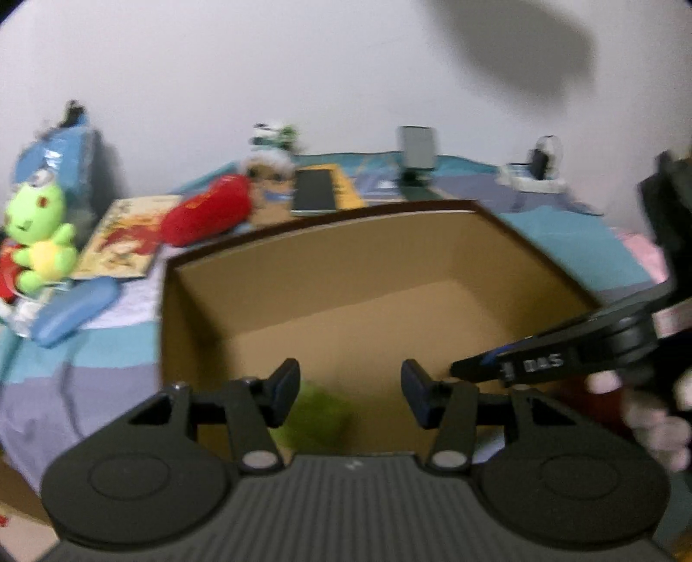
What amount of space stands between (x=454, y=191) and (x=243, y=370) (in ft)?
1.645

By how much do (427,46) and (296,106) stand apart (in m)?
0.274

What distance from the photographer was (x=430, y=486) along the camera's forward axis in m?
0.049

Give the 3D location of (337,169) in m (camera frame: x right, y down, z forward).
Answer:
(-0.031, -0.225, 0.589)

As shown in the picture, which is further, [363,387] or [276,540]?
[363,387]

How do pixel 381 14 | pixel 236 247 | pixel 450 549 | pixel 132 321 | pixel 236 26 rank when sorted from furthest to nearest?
pixel 381 14 → pixel 236 26 → pixel 132 321 → pixel 236 247 → pixel 450 549

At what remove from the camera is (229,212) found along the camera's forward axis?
422 mm

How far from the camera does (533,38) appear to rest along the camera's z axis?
1.471 ft

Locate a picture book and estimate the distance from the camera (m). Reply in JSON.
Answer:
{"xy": [126, 240], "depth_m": 0.389}

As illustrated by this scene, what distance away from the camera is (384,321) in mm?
323

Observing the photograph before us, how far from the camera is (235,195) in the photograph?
42.9 cm

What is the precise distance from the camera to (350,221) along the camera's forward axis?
26.8 cm

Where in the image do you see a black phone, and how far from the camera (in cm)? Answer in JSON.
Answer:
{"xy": [314, 193], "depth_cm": 49.7}

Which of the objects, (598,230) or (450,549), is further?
(598,230)

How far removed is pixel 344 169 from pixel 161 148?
1.201ft

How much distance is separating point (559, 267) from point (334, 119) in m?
0.476

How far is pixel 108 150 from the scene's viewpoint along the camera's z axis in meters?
0.451

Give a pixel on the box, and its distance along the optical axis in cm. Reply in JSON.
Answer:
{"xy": [169, 311], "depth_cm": 20.7}

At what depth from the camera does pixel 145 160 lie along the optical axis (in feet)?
1.624

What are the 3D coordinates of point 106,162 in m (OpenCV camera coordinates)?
(-0.495, -0.249, 0.463)
